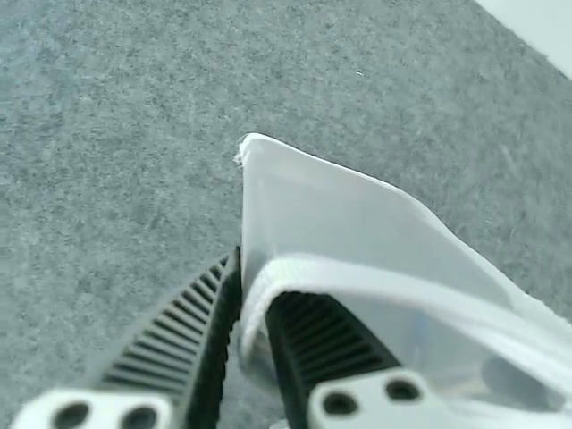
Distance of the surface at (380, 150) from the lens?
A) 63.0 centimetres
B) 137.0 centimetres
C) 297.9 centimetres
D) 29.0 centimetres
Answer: D
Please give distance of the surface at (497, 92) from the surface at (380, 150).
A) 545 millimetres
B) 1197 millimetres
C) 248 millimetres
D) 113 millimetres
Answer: D
